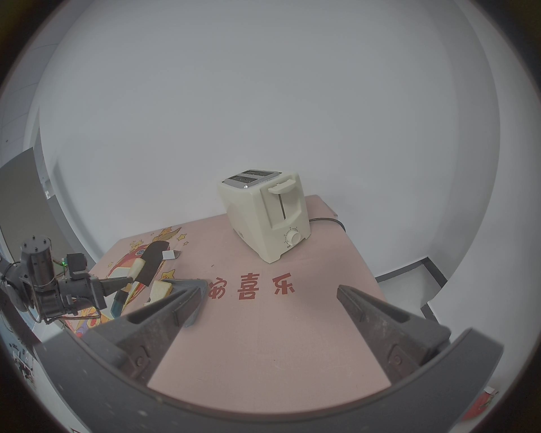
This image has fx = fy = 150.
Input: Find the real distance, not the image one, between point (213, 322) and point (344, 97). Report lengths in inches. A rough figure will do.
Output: 27 inches
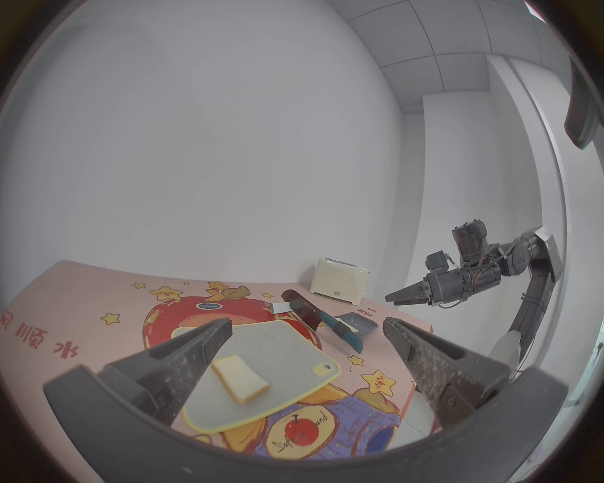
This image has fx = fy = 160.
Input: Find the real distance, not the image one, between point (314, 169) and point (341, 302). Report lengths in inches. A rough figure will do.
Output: 19 inches
